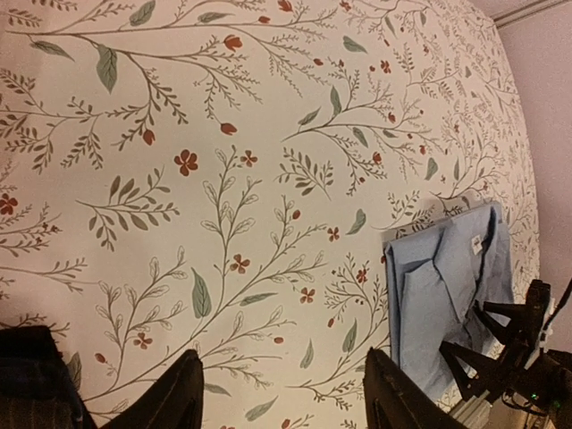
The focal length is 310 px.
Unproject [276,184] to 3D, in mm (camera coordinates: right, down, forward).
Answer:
(-5, -19, 227)

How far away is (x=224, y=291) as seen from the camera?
0.204m

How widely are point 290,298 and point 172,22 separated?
0.233 m

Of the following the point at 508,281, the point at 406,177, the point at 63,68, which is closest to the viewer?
the point at 63,68

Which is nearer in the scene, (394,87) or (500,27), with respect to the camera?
(394,87)

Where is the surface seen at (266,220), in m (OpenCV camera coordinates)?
(-0.012, 0.007, 0.222)

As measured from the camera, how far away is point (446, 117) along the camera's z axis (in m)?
0.343

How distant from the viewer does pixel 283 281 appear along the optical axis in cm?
22.6

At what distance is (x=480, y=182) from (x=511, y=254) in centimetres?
17.6

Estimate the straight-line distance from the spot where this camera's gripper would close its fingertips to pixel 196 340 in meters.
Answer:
0.122

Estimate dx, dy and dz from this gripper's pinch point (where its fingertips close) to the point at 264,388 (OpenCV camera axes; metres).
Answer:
(-0.015, 0.089, 0.120)

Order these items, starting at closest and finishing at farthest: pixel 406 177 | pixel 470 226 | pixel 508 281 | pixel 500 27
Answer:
pixel 406 177
pixel 470 226
pixel 508 281
pixel 500 27

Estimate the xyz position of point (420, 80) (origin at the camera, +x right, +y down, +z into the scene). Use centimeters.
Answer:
(16.7, -15.7, 32.2)

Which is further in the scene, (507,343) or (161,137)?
(507,343)

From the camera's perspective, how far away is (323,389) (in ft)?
0.782

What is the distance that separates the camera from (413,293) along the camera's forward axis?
284 millimetres

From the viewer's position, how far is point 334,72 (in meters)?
0.259

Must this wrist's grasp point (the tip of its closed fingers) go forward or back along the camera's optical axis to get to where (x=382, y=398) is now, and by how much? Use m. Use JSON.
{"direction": "back", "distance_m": 0.019}

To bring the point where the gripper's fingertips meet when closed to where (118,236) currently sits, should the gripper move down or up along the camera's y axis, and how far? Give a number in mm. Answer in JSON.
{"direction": "up", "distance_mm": 35}

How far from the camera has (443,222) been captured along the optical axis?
318mm

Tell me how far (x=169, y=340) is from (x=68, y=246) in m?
0.091

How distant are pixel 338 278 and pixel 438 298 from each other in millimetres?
146

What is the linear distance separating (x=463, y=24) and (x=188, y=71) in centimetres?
50.6

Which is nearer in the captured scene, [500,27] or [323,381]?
[323,381]

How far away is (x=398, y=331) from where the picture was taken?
0.279 meters

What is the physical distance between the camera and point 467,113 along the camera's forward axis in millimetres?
375

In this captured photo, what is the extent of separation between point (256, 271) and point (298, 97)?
0.142 metres
